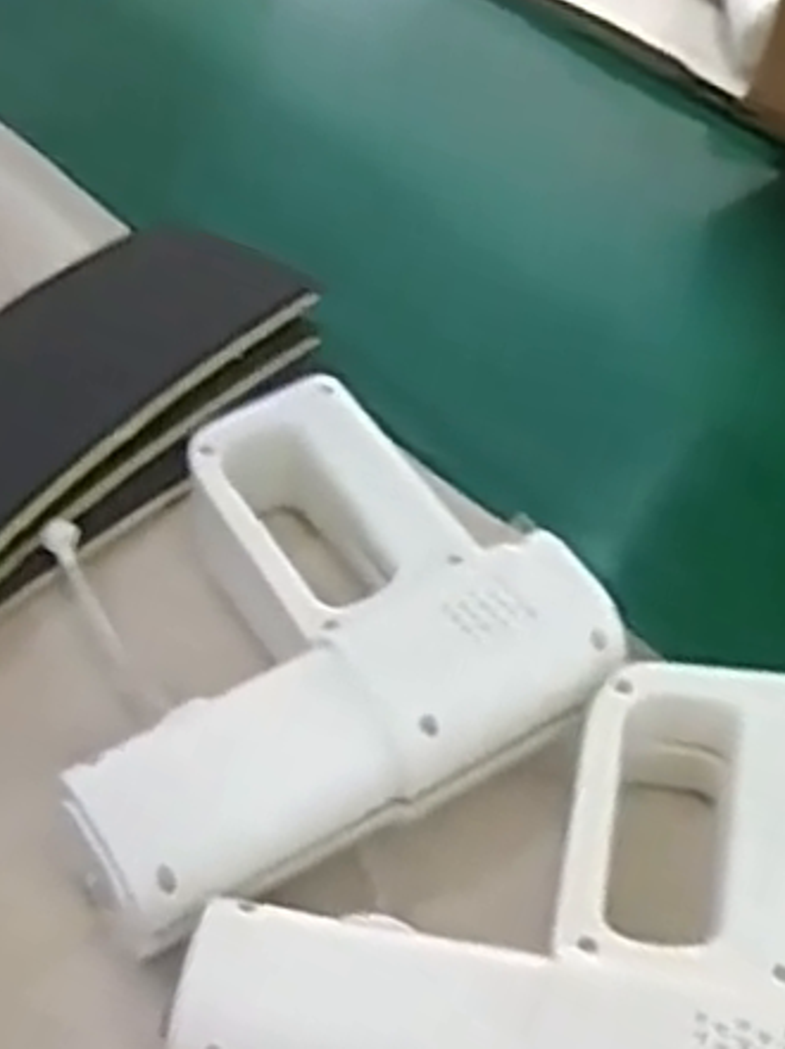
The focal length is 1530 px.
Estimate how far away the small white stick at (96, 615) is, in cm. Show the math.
Edges: (51, 520), (154, 720)
True size ≈ 9.4 cm
Apparent size = sqrt((154 - 51)^2 + (720 - 520)^2) = 225 px
Depth = focal length * true size / apparent size = 1530 * 9.4 / 225 = 63.9 cm
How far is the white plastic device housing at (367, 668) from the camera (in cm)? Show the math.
Edges: (87, 884), (605, 589)
True size ≈ 23.0 cm
Apparent size = sqrt((605 - 87)^2 + (884 - 589)^2) = 596 px
Depth = focal length * true size / apparent size = 1530 * 23.0 / 596 = 59.0 cm
